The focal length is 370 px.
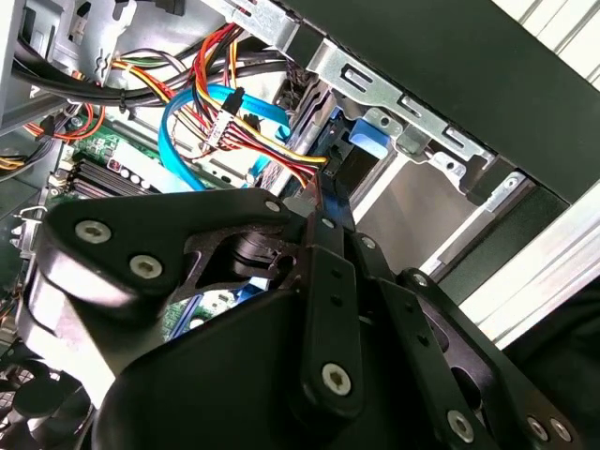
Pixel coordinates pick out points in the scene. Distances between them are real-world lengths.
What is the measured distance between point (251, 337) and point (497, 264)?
136 mm

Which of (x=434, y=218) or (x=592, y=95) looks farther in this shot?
(x=434, y=218)

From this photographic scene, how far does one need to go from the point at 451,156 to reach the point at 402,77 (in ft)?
0.153

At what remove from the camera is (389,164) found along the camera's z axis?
165mm

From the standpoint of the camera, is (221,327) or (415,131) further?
(415,131)

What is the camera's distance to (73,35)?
223 millimetres

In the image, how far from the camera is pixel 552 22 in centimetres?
27.3

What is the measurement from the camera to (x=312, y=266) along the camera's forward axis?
0.300 feet

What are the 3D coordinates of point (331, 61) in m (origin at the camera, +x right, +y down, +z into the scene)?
(0.011, -0.057, 0.129)

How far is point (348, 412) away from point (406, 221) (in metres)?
0.207

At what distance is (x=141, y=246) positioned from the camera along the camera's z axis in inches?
2.94

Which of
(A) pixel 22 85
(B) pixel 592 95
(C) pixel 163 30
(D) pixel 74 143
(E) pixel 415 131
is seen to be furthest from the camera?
(D) pixel 74 143

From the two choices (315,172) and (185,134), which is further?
(185,134)

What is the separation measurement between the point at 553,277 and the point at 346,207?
1.187 feet

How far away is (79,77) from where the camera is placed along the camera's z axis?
237 mm

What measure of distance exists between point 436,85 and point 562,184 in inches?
2.70

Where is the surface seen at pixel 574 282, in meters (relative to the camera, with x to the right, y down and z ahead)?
(0.297, 0.064, 0.396)

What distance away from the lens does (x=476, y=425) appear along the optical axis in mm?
69

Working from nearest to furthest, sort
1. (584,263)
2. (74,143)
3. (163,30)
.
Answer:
(163,30) < (74,143) < (584,263)

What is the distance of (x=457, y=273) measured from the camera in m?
0.170

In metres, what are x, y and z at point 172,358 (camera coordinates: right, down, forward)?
(-0.021, 0.023, 0.062)

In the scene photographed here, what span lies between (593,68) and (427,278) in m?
0.286

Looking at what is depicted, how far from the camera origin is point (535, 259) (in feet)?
1.247
